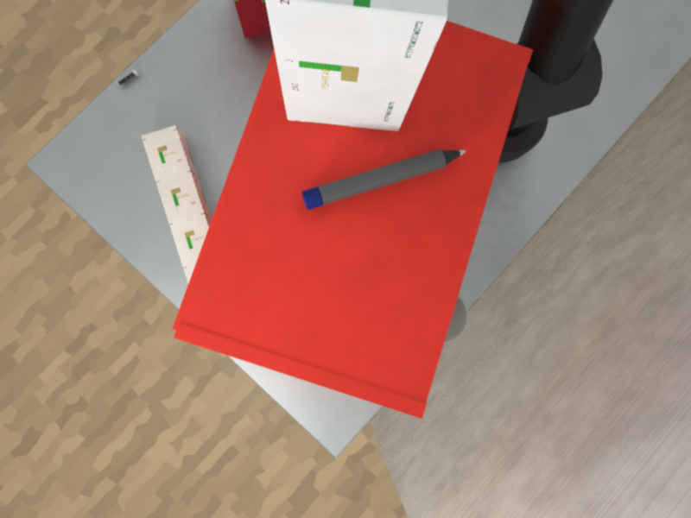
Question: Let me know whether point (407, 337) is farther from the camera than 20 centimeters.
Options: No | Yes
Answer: Yes

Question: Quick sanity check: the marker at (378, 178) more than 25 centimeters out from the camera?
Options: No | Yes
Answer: Yes

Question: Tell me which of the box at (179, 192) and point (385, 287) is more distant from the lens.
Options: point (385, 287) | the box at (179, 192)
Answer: the box at (179, 192)

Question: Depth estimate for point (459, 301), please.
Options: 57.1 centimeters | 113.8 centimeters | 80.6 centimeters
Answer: 57.1 centimeters

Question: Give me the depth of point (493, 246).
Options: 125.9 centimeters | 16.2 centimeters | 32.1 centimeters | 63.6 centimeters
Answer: 63.6 centimeters

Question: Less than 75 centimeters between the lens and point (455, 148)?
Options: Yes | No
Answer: Yes

